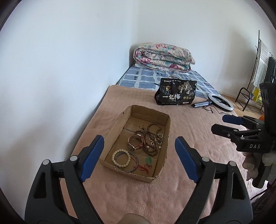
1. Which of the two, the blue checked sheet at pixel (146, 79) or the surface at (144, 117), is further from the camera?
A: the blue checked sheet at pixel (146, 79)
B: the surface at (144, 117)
A
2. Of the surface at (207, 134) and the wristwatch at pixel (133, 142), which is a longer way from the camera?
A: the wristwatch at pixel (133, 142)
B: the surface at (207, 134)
B
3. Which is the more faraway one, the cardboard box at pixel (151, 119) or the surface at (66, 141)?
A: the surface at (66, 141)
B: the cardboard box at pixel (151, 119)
B
